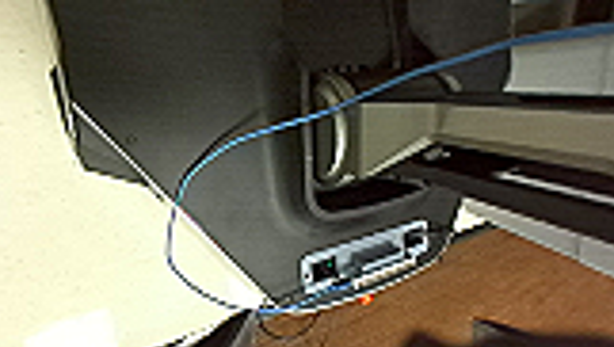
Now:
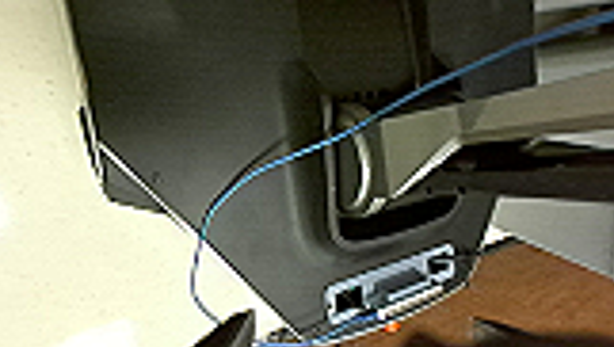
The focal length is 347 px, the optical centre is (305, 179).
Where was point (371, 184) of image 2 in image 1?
[346, 152]
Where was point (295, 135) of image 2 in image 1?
[273, 105]
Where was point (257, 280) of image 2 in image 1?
[234, 249]
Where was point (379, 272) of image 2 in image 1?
[355, 244]
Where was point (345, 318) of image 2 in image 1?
[320, 287]
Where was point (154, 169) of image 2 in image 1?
[129, 132]
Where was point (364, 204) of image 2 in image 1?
[337, 175]
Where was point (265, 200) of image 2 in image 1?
[242, 168]
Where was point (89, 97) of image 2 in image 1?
[62, 57]
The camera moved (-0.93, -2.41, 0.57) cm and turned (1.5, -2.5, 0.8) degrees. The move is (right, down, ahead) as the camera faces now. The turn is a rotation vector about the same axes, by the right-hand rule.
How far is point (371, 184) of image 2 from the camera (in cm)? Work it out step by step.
In image 1: (346, 152)
Lens distortion: small
Corrected for the turn = (346, 152) rotated by (-1.5, 2.5, -0.8) degrees = (361, 160)
Shift in y = 160 - 184 = -24 px
Pixels from centre = 160 - 179 = -19 px
Depth = (focal length × move down - pixels from centre × move ahead) / shift = (347 × (-2.41) - (-19) × 0.57) / (-24) = (-836.27 - (-10.83)) / (-24) = -825.44 / (-24) = 34.4 cm
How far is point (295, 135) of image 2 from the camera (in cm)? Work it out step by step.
In image 1: (273, 105)
Lens distortion: small
Corrected for the turn = (273, 105) rotated by (-1.5, 2.5, -0.8) degrees = (287, 115)
Shift in y = 115 - 135 = -20 px
Pixels from centre = 115 - 179 = -64 px
Depth = (focal length × move down - pixels from centre × move ahead) / shift = (347 × (-2.41) - (-64) × 0.57) / (-20) = (-836.27 - (-36.48)) / (-20) = -799.79 / (-20) = 40.0 cm
